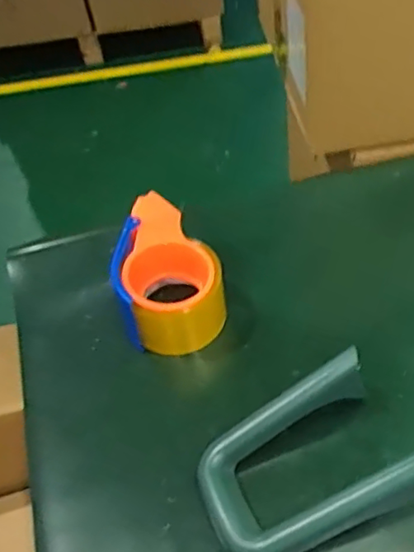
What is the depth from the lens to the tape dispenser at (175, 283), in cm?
55.0
